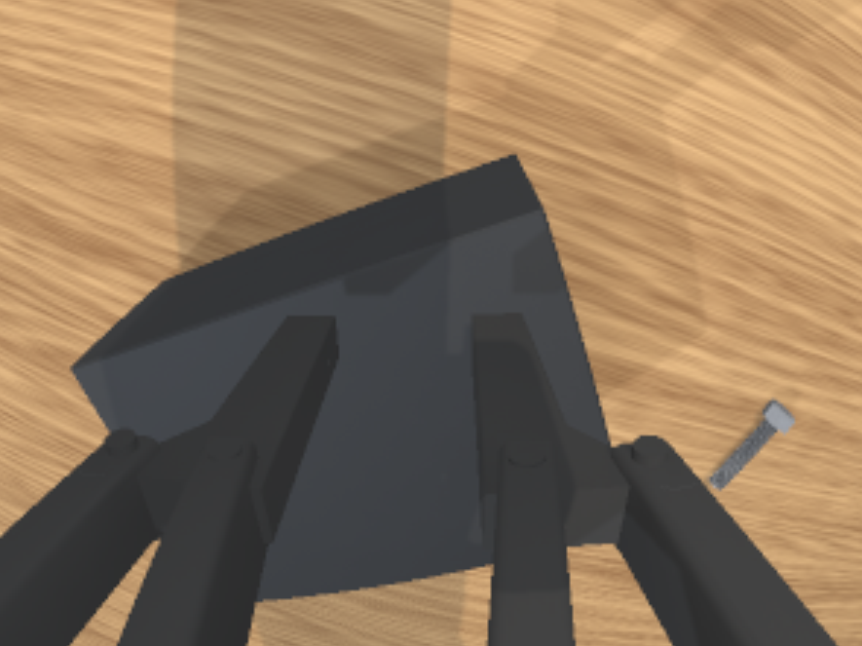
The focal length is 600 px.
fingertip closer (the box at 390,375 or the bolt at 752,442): the box
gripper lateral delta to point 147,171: 4 inches to the left
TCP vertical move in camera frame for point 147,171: up
